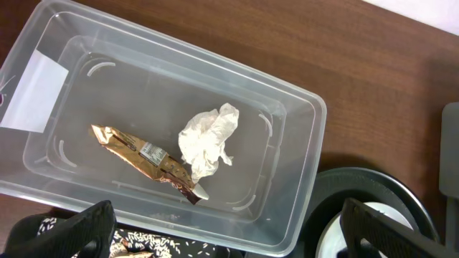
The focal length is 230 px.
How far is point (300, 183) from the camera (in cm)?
26.6
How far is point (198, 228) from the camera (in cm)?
25.3
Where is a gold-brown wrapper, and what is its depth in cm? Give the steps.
Location: (145, 156)
Edges: (91, 125), (194, 186)
Apparent span = sqrt((194 - 91)^2 + (186 - 125)^2) = 120 px
Real span: about 14.5 cm
Distance from the camera = focal length * real span / apparent span = 230 * 14.5 / 120 = 27.8 cm
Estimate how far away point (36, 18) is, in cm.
21.8
